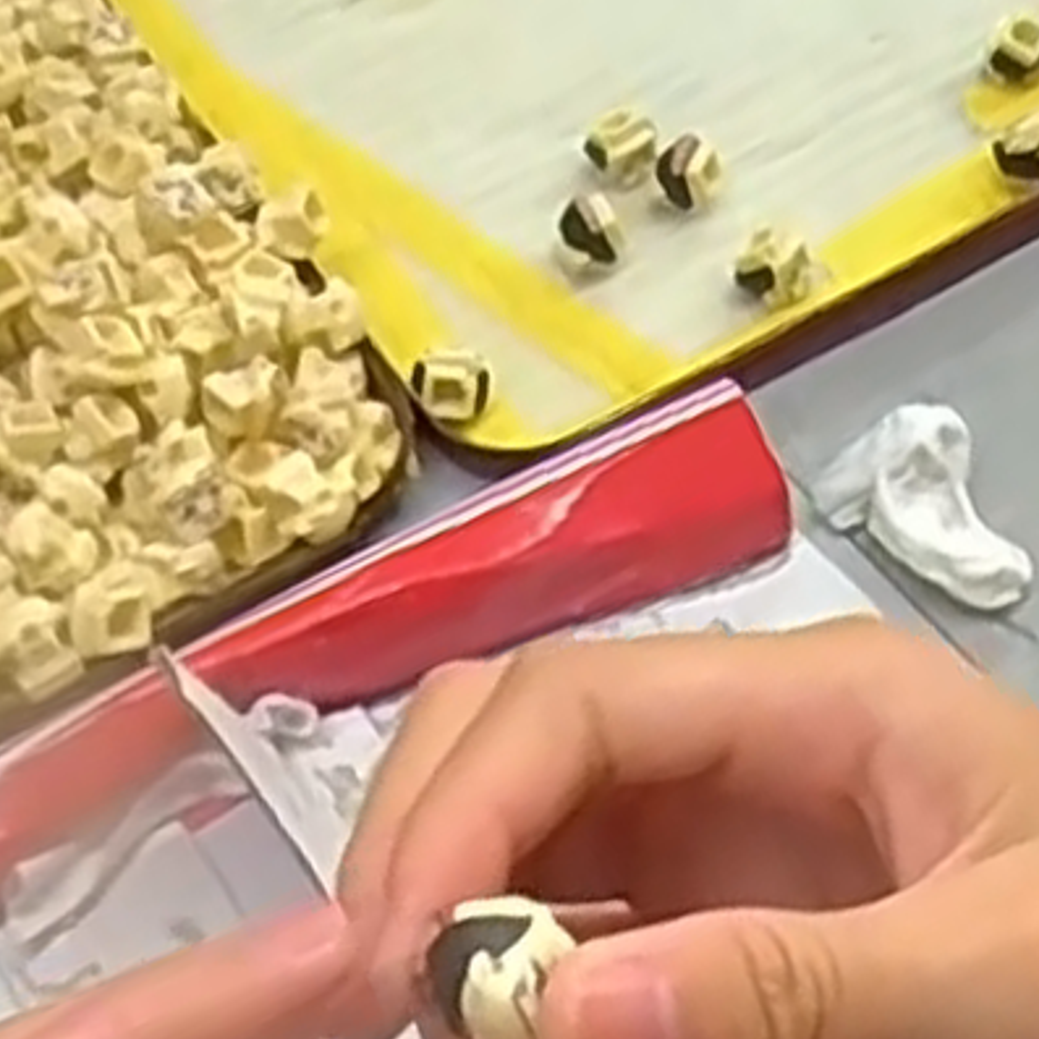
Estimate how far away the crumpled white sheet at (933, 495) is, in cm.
35.5
